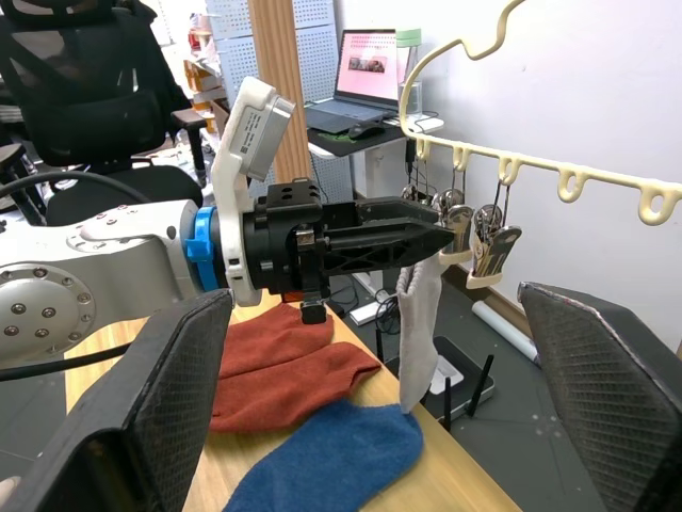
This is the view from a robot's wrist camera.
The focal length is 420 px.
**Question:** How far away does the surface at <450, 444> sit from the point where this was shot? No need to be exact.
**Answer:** Looks like 37 cm.

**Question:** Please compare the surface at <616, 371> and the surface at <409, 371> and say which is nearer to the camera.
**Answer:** The surface at <616, 371> is nearer the lens.

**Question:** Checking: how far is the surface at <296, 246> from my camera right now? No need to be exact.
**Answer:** 22 cm or so.

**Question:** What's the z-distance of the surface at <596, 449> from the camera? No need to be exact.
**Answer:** That's 8 cm.

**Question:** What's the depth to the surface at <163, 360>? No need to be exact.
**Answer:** Close to 7 cm.

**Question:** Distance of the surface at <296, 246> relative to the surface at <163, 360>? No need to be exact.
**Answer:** I'd say 16 cm.

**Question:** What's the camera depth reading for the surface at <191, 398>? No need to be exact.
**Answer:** That's 8 cm.

